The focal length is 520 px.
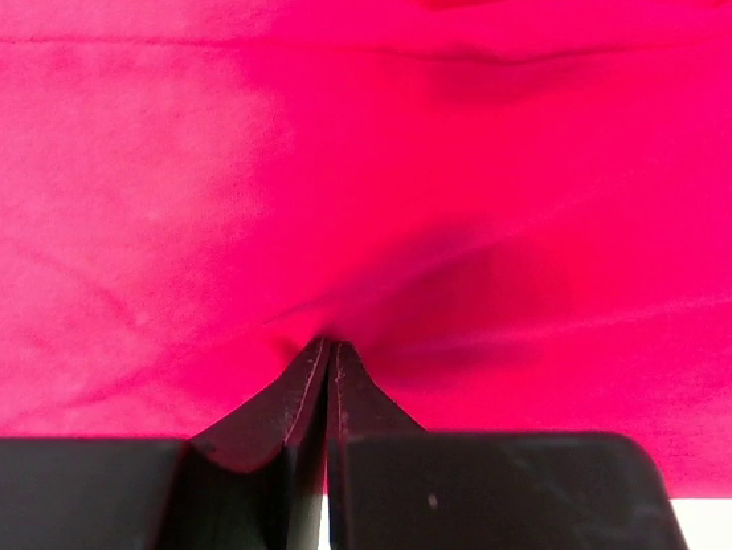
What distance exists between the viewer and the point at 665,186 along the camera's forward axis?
132 millimetres

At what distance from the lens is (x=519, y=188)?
5.19 inches

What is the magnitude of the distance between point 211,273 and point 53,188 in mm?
46

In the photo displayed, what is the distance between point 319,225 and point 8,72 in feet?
0.277

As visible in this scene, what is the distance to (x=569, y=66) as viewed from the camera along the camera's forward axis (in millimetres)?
124

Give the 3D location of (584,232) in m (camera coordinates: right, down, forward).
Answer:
(0.057, -0.011, 0.138)

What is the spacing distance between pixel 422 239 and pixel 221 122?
0.058 meters

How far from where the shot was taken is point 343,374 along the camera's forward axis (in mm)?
111

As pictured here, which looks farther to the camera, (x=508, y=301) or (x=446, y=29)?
(x=508, y=301)

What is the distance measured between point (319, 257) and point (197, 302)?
1.44 inches

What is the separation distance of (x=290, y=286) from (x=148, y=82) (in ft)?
0.200

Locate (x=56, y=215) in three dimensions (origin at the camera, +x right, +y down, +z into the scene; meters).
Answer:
(-0.082, -0.016, 0.135)

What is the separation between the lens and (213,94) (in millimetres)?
124

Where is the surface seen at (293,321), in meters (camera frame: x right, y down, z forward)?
(-0.020, 0.013, 0.144)

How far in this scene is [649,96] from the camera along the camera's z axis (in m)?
0.125

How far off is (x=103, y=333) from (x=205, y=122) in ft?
0.227

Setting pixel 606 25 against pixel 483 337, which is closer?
pixel 606 25

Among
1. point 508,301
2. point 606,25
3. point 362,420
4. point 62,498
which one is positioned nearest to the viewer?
point 62,498

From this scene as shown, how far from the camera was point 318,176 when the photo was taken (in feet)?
0.425

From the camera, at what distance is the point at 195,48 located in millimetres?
121

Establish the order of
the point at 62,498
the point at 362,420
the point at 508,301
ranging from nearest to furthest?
the point at 62,498 → the point at 362,420 → the point at 508,301

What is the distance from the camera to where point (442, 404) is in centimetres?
15.4

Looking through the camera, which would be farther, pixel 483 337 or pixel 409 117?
pixel 483 337
